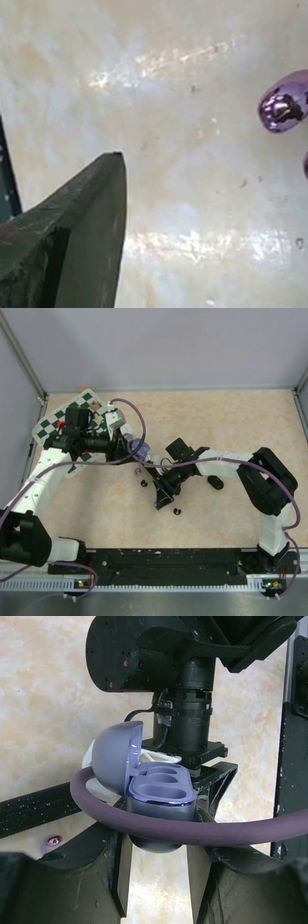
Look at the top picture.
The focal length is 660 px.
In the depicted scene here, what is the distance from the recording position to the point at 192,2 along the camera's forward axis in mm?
184

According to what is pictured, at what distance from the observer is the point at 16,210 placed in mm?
280

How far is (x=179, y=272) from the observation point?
0.21m

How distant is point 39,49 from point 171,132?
0.226ft

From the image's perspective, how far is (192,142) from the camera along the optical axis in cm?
19.7

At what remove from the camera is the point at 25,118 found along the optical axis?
0.26 meters

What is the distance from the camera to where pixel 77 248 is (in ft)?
0.34

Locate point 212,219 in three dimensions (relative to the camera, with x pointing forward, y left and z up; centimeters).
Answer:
(19.8, -1.8, -1.9)

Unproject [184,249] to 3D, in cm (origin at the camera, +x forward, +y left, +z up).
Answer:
(21.0, -1.0, -3.0)

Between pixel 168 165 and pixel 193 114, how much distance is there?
0.070ft

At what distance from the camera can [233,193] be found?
7.47 inches

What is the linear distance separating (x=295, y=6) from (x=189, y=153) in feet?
0.19

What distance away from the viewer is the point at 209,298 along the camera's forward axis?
0.21 meters

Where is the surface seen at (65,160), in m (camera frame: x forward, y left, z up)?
(0.247, 0.031, -0.002)

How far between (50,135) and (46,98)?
0.045 feet

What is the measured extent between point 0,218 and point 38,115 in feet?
0.19

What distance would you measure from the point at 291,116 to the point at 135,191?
3.20 inches

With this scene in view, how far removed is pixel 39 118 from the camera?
25.2cm
